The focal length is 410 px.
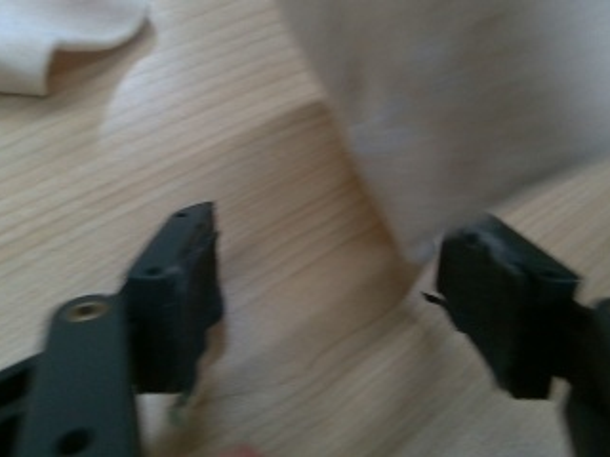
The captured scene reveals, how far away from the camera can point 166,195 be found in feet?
0.384

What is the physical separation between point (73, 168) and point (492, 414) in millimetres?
129

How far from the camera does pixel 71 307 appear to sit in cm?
6.4

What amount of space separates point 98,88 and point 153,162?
0.038 meters

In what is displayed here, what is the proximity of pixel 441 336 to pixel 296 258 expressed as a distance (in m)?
0.043

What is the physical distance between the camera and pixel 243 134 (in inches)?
5.25

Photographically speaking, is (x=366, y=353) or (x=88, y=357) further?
(x=366, y=353)

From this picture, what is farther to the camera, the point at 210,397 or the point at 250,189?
the point at 250,189

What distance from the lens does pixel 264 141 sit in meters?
0.133

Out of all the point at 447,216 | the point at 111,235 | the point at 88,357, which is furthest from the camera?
the point at 111,235

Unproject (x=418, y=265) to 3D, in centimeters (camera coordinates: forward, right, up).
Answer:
(11.8, 3.2, -1.0)

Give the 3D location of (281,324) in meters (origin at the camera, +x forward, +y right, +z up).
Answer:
(0.103, -0.006, -0.024)

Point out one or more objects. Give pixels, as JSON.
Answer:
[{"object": "hanging sock", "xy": [494, 105]}]

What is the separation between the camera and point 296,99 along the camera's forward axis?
145mm

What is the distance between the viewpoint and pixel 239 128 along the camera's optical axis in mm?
134

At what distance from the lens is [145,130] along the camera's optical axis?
128 mm

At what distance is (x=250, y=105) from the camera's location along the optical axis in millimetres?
140
